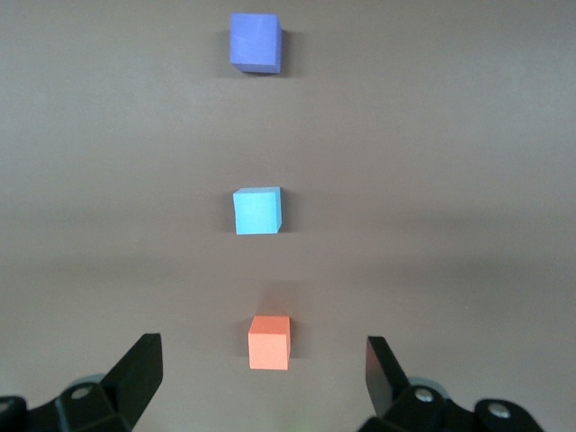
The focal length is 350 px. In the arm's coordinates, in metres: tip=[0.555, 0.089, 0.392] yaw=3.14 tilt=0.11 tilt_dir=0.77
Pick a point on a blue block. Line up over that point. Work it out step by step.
Blue block: at (256, 204)
Where the gripper would land: (301, 206)
Gap right in the image ~ -0.059 m
Gap up in the image ~ 0.014 m
Image right, in the arm's axes = (cos(yaw), sin(yaw)) = (cos(3.14), sin(3.14)) = (-1.000, 0.002)
Image up, in the arm's axes = (-sin(yaw), cos(yaw)) = (-0.002, -1.000)
Move = gap right * image right + gap up * image up = -0.059 * (-1.000, 0.002) + 0.014 * (-0.002, -1.000) = (0.059, -0.014) m
Goal = tip + move = (0.555, 0.089) + (0.059, -0.014) = (0.614, 0.075) m
Distance to move = sqrt(0.059**2 + (-0.014)**2) = 0.061 m
Lined up already (within 0.02 m)? 0.061 >= 0.02, so no
